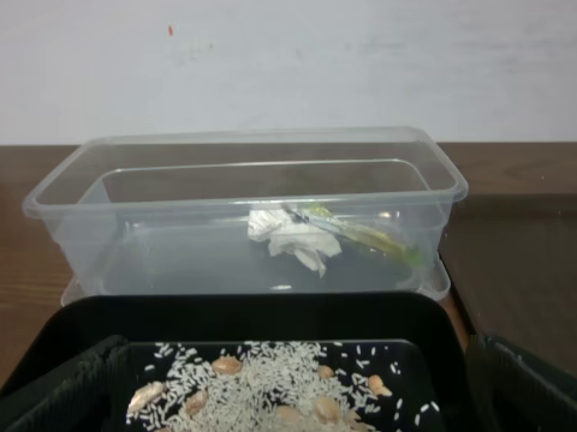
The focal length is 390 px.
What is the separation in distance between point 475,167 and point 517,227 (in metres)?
0.14

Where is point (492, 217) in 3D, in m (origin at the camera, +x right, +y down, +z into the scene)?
(0.219, 0.002, 0.412)

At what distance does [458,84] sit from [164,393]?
1.714 feet

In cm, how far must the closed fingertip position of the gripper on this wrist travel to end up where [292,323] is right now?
19.1

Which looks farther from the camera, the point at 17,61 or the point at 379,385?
the point at 17,61

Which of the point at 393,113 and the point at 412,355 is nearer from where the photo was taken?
the point at 412,355

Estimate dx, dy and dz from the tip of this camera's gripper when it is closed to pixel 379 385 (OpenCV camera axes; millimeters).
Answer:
(58, 77, 158)

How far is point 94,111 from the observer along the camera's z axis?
1.943 feet

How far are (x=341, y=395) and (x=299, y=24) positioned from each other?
1.476 ft

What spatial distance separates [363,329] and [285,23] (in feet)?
1.35

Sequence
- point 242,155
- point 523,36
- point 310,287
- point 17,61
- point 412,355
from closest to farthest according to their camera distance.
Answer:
1. point 412,355
2. point 310,287
3. point 242,155
4. point 523,36
5. point 17,61

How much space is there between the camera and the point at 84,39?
1.759 feet

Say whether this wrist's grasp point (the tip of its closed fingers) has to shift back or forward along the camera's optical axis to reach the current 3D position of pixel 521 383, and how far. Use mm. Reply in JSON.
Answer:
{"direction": "back", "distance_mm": 22}

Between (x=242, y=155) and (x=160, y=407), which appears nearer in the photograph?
(x=160, y=407)

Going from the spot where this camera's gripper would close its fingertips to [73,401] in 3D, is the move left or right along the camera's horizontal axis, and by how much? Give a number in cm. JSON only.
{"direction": "left", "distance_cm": 4.1}

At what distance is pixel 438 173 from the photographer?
300mm

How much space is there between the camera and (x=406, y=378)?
0.26m

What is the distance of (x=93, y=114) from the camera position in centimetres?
59.5

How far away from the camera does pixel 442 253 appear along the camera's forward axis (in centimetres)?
36.1

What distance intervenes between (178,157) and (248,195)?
0.251 feet

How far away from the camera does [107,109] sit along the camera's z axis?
590 millimetres

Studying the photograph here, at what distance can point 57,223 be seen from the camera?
27.2 centimetres

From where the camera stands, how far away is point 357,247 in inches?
11.53

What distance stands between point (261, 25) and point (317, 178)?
0.26 meters

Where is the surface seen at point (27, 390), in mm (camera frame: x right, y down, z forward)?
(-43, 29, 65)

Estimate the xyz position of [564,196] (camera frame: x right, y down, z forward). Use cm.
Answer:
(30.6, -2.2, 42.1)

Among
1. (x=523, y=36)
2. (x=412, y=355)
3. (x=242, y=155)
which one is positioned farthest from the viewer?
(x=523, y=36)
